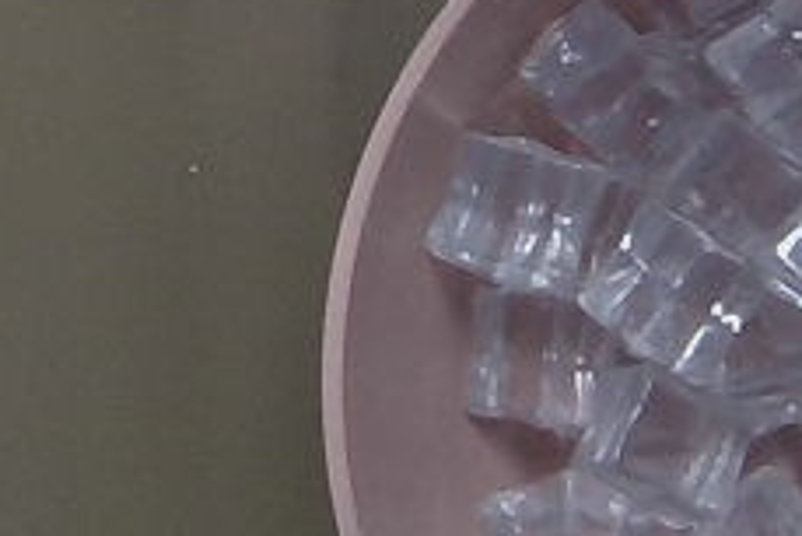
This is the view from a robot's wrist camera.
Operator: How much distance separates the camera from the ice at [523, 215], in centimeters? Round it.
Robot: 29 centimeters
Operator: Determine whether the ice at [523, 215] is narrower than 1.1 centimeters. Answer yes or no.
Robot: no
